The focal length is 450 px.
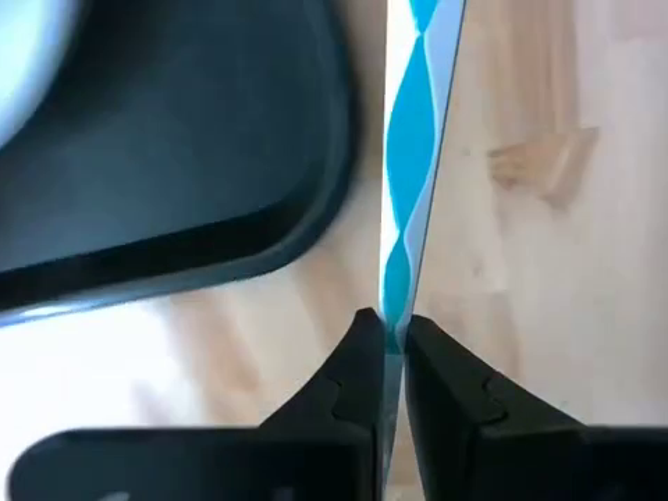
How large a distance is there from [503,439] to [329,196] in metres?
0.12

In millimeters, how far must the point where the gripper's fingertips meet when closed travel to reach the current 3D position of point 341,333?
106

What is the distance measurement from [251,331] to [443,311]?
9.4 cm

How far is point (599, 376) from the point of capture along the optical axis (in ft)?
0.65

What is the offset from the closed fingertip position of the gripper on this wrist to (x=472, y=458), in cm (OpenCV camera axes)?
(0.3, 0.7, -5.2)

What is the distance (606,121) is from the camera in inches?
5.89

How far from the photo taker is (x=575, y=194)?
16.3 cm

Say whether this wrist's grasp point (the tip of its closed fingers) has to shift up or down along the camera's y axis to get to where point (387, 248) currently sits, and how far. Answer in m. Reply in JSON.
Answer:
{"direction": "up", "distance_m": 0.021}

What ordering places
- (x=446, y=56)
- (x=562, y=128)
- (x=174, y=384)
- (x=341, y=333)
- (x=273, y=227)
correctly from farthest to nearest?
(x=174, y=384), (x=341, y=333), (x=273, y=227), (x=562, y=128), (x=446, y=56)

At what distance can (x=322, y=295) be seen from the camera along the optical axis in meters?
0.20

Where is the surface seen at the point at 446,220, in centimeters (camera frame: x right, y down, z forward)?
(4.4, -1.2, 17.6)

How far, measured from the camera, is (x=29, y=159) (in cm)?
20.0

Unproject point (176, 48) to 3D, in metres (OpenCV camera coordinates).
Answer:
(-0.057, -0.074, 0.166)

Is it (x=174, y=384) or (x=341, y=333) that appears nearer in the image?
(x=341, y=333)

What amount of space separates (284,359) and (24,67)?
0.16 meters

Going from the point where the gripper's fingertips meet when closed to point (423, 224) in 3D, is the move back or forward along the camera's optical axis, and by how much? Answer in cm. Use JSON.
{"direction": "back", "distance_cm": 2.2}

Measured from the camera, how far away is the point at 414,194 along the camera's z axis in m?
0.08

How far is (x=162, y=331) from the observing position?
0.23 m

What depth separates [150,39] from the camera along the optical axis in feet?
0.54

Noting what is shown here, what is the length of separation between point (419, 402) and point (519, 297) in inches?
4.82

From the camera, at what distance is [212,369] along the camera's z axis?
241 millimetres

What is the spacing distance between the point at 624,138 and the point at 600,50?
3.1 centimetres

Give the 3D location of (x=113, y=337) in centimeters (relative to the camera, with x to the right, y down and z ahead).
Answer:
(-11.8, 4.7, 24.4)

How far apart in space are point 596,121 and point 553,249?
50mm

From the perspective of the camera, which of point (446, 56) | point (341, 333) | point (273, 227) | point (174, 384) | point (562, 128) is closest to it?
point (446, 56)

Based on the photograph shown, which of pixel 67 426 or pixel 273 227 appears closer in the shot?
pixel 273 227

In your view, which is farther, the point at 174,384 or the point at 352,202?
the point at 174,384
